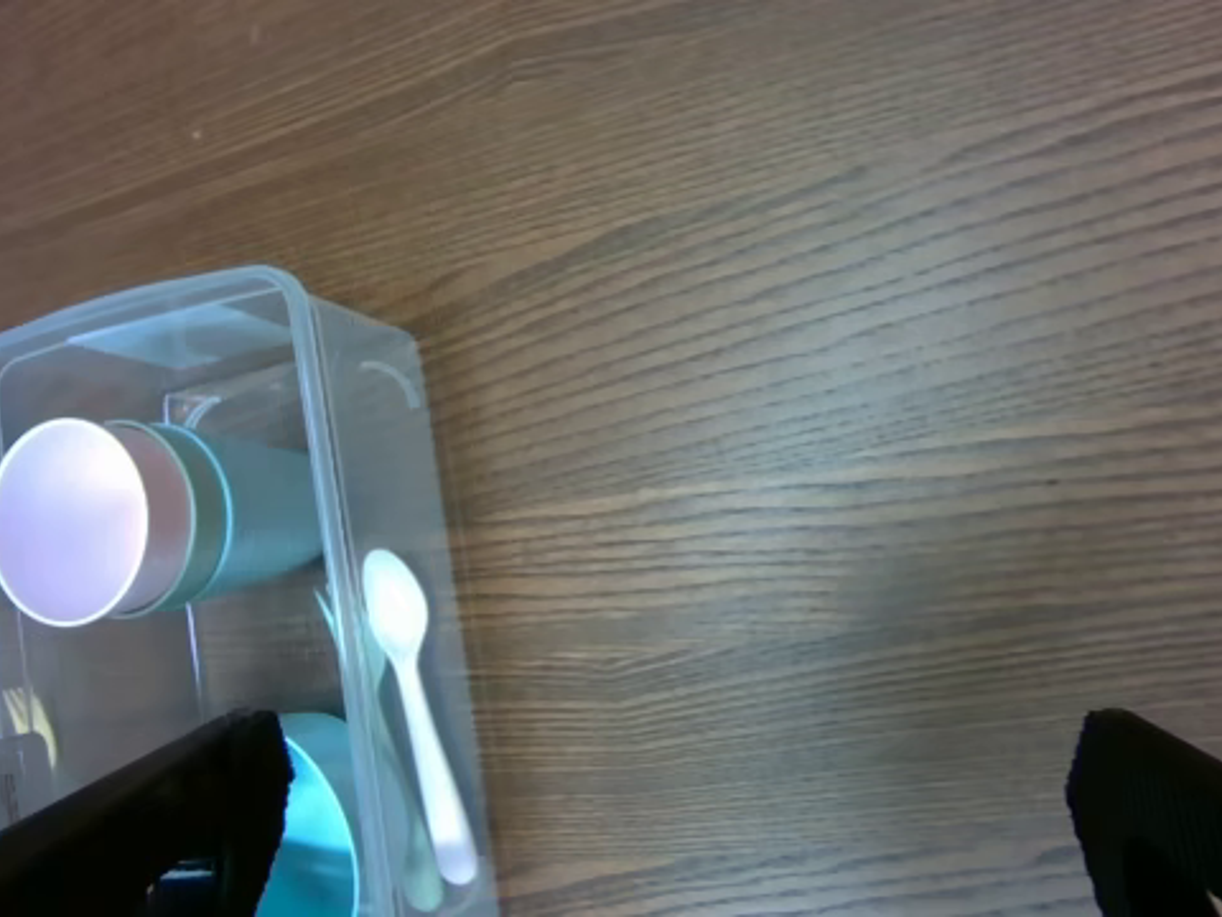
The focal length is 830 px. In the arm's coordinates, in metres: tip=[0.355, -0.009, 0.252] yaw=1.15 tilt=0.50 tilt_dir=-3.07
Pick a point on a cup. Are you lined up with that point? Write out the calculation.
Cup: at (90, 513)
Spot straight below the gripper: (829, 545)
Error right in the picture ≈ -0.254 m
Error up in the picture ≈ 0.016 m
Picture right, in the arm's axes = (cos(yaw), sin(yaw)) = (cos(1.15), sin(1.15)) = (0.408, 0.913)
Picture up, in the arm's axes = (-sin(yaw), cos(yaw)) = (-0.913, 0.408)
Move = error right × picture right + error up × picture up = -0.254 × (0.408, 0.913) + 0.016 × (-0.913, 0.408) = (-0.118, -0.225) m
New position = tip + move = (0.355, -0.009) + (-0.118, -0.225) = (0.237, -0.234) m
Distance to move = √((-0.118)² + (-0.225)²) = 0.254 m
Lined up (within 0.02 m)? 0.254 ≥ 0.02, so no
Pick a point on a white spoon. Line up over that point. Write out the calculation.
White spoon: at (395, 597)
Spot straight below the gripper: (829, 545)
Error right in the picture ≈ -0.198 m
Error up in the picture ≈ -0.028 m
Picture right, in the arm's axes = (cos(yaw), sin(yaw)) = (cos(1.15), sin(1.15)) = (0.408, 0.913)
Picture up, in the arm's axes = (-sin(yaw), cos(yaw)) = (-0.913, 0.408)
Move = error right × picture right + error up × picture up = -0.198 × (0.408, 0.913) + (-0.028) × (-0.913, 0.408) = (-0.055, -0.192) m
New position = tip + move = (0.355, -0.009) + (-0.055, -0.192) = (0.300, -0.201) m
Distance to move = √((-0.055)² + (-0.192)²) = 0.200 m
Lined up before the move (within 0.02 m)? 0.200 ≥ 0.02, so no
